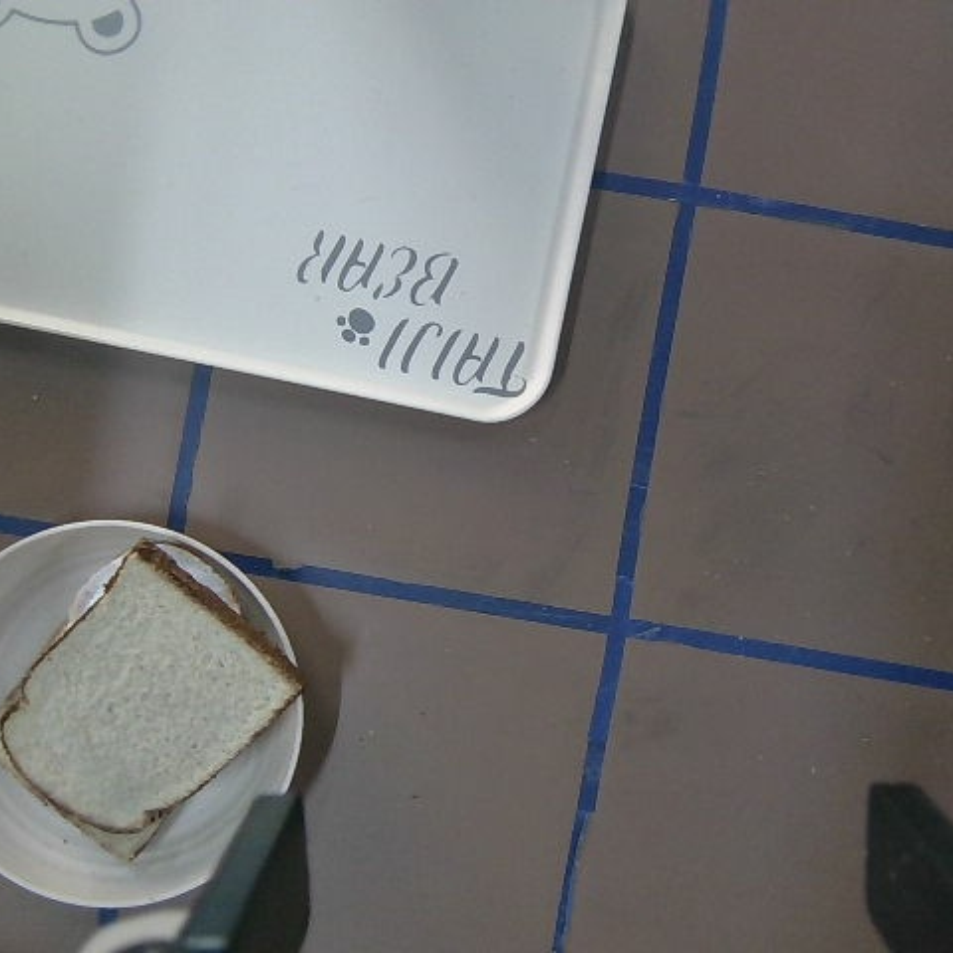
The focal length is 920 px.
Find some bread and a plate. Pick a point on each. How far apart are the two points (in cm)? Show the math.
Bread: at (157, 685), depth: about 45.8 cm
Plate: at (6, 610), depth: about 48.9 cm
Gap in the image plane: about 9.8 cm
Depth gap = 48.9 - 45.8 = 3.1 cm
Straight-line distance = sqrt(gap in the image plane^2 + depth gap^2) = sqrt(9.8^2 + 3.1^2) = 10.3 cm
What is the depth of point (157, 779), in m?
0.469
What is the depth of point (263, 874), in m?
0.123
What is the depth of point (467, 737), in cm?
50.3
